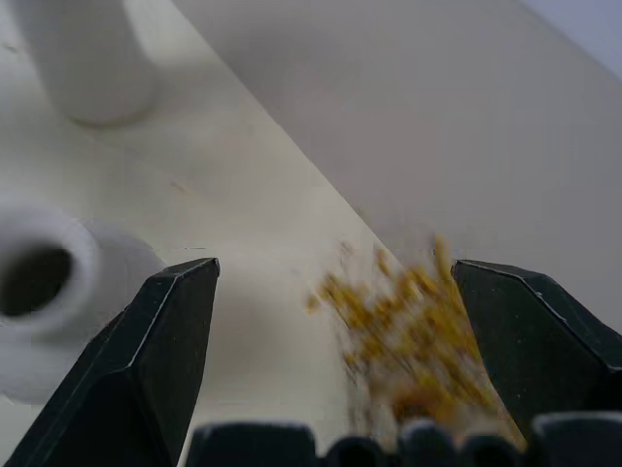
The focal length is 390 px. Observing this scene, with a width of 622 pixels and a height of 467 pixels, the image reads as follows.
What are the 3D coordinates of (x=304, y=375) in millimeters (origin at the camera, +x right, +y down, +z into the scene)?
(-1, 99, 267)

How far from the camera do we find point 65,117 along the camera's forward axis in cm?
31.9

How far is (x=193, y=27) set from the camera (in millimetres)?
385

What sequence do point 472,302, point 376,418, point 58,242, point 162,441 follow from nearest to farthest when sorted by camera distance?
point 162,441
point 472,302
point 58,242
point 376,418

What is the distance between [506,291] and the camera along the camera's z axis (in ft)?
0.264

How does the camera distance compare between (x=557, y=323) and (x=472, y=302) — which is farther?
(x=472, y=302)

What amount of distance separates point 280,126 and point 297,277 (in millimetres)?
151

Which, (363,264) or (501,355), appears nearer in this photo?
(501,355)

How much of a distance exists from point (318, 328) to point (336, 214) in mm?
104

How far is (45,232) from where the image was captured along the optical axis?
0.128 meters

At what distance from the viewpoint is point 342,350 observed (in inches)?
11.01

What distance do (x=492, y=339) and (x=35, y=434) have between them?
0.282 ft

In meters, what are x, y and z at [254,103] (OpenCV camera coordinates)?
(-0.050, -0.125, 0.368)

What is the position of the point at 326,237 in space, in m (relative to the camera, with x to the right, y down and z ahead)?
(0.017, 0.004, 0.324)

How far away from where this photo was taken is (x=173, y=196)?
30.9cm

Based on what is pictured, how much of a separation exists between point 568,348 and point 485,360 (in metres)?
0.026

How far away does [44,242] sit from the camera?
0.132m

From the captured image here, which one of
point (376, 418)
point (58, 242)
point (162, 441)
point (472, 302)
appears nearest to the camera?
point (162, 441)

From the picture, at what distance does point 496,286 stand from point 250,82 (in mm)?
348

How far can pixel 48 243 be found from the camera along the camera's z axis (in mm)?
133

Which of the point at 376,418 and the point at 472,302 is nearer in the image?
the point at 472,302

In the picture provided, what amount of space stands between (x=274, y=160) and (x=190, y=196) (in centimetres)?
8.3

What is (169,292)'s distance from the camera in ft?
0.242
